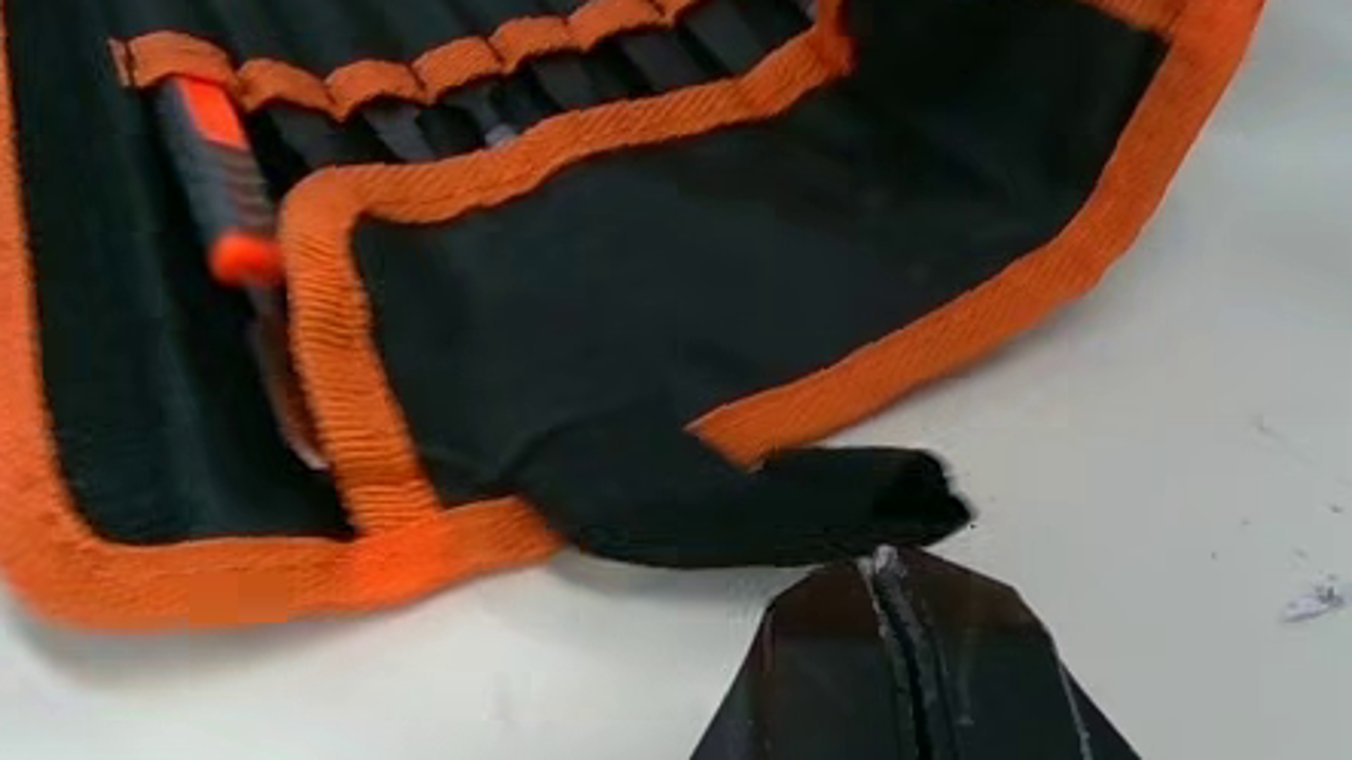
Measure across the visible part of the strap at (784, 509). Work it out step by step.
Real span: about 5.2 cm
Endpoints: (518, 468), (946, 534)
Span in the image = sqrt((946 - 518)^2 + (534 - 468)^2) = 433 px
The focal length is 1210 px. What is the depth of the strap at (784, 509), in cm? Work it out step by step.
Distance from the camera = focal length * real span / span in the image = 1210 * 5.2 / 433 = 14.5 cm
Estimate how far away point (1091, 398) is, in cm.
16.4
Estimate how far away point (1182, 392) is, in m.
0.165
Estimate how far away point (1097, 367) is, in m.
0.167
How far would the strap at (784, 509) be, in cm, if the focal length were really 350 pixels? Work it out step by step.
Distance from the camera = focal length * real span / span in the image = 350 * 5.2 / 433 = 4.2 cm
